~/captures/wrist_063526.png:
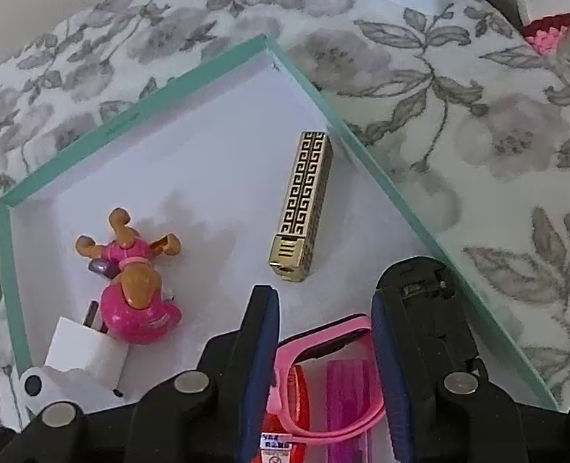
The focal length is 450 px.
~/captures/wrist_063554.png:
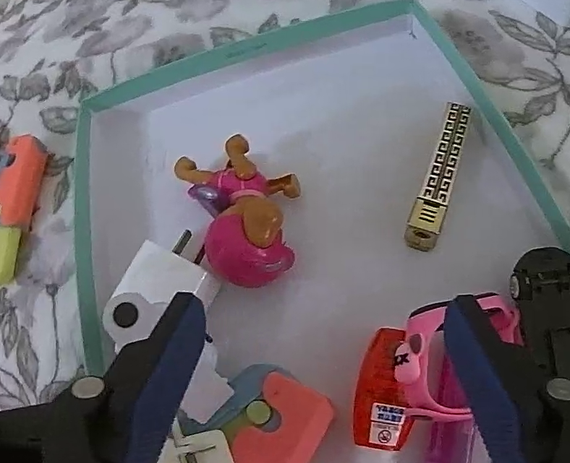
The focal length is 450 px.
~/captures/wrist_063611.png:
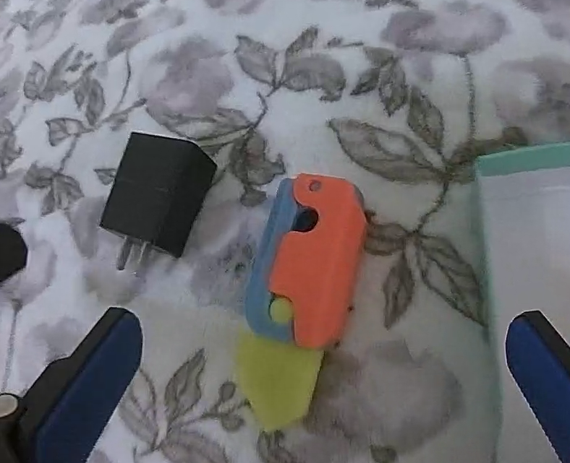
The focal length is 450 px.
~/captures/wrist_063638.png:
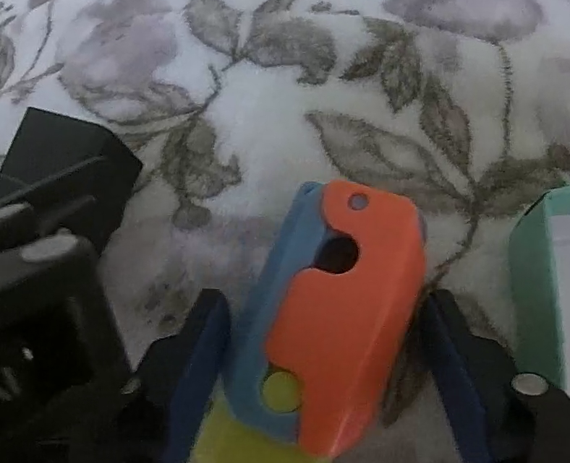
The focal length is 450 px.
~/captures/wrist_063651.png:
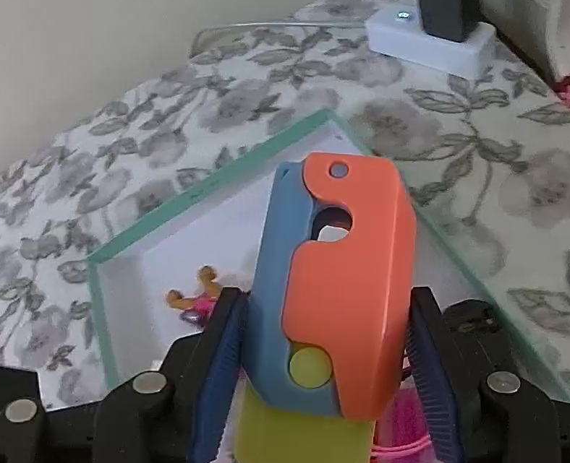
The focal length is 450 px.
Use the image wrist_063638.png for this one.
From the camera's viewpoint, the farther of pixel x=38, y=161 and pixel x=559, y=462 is pixel x=38, y=161.
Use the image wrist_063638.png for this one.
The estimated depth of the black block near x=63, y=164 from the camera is 12 cm.
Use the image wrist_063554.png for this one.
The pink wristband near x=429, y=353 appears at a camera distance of 16 cm.
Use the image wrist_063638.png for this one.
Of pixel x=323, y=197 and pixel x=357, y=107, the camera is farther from pixel x=357, y=107.
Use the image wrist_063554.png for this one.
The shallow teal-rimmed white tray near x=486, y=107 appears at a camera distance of 21 cm.
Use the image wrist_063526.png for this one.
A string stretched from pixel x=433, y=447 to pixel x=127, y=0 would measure 47 cm.
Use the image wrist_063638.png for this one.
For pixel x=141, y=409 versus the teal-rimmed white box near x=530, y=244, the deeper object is the teal-rimmed white box near x=530, y=244.
